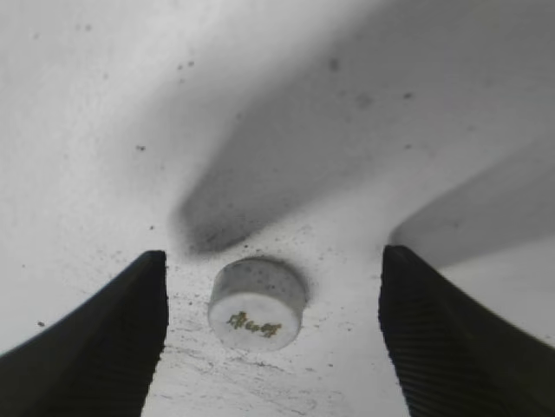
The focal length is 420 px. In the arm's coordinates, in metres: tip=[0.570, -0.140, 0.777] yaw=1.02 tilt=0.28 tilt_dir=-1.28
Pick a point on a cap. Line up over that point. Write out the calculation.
Cap: pixel (257, 303)
Going straight down, the gripper lands at: (276, 279)
Gap right in the image ≈ -0.005 m
Gap up in the image ≈ -0.008 m
Image right, in the arm's axes = (cos(yaw), sin(yaw)) = (cos(1.02), sin(1.02)) = (0.523, 0.852)
Image up, in the arm's axes = (-sin(yaw), cos(yaw)) = (-0.852, 0.523)
Move = gap right × image right + gap up × image up = -0.005 × (0.523, 0.852) + (-0.008) × (-0.852, 0.523) = (0.004, -0.008) m
New position = tip + move = (0.570, -0.140) + (0.004, -0.008) = (0.574, -0.148) m
Distance to move = √(0.004² + (-0.008)²) = 0.009 m
Lined up already (within 0.02 m)? 0.009 < 0.02, so yes
